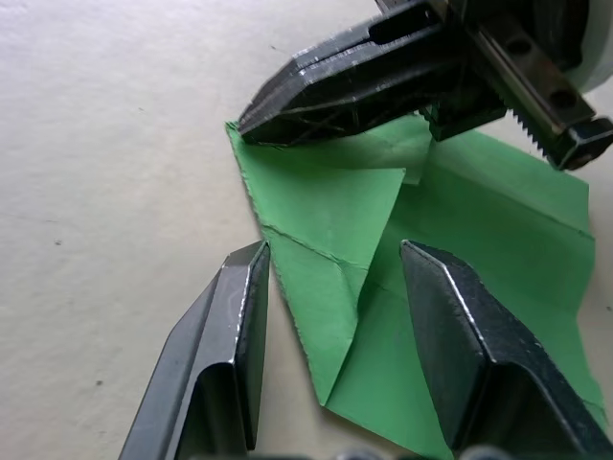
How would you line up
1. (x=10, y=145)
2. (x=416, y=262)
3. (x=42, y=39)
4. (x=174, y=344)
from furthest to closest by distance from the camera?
(x=42, y=39) > (x=10, y=145) > (x=416, y=262) > (x=174, y=344)

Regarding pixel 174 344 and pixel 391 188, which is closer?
pixel 174 344

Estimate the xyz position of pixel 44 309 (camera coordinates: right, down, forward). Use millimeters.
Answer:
(-66, 20, 94)

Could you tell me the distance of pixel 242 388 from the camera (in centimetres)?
6.2

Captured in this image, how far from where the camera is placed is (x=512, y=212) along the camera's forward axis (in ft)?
0.523

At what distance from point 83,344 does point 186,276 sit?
1.18 inches

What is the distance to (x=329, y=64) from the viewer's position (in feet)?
0.385

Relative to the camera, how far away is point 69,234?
0.345ft

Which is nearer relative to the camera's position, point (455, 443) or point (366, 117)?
point (455, 443)

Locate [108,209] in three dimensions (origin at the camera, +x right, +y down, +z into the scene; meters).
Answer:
(-0.059, -0.006, 0.112)

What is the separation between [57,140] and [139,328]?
0.226ft

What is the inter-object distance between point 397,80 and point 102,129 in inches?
3.87

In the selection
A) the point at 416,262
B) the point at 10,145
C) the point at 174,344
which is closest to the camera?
the point at 174,344

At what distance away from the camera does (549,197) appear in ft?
0.561

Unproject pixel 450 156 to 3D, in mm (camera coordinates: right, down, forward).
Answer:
(63, -32, 165)

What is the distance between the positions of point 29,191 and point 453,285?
0.117 m

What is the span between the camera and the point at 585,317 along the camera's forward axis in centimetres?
14.4

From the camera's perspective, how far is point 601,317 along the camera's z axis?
14.7 cm

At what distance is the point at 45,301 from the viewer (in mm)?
95

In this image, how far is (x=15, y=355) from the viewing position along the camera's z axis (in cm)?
8.7

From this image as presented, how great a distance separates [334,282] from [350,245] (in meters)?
0.014

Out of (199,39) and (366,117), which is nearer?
(366,117)

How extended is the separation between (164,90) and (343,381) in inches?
4.76
